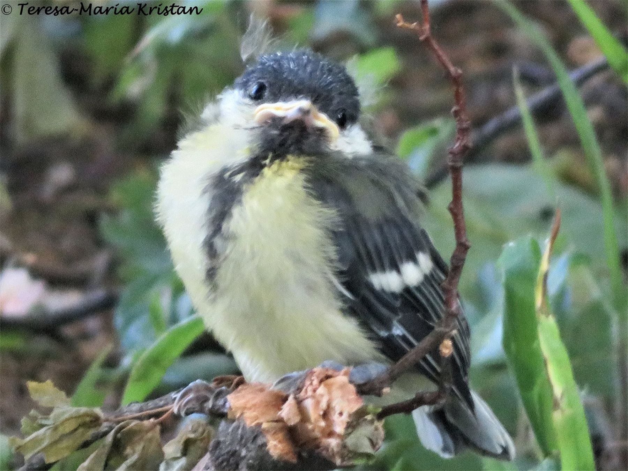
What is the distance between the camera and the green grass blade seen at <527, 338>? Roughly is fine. 0.21 meters
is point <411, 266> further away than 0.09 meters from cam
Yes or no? yes
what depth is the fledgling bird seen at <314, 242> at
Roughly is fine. 0.19 meters
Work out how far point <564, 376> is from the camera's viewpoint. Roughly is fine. 0.19 meters
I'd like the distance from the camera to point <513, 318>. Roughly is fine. 0.21 meters
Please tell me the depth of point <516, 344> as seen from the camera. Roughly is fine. 0.21 meters
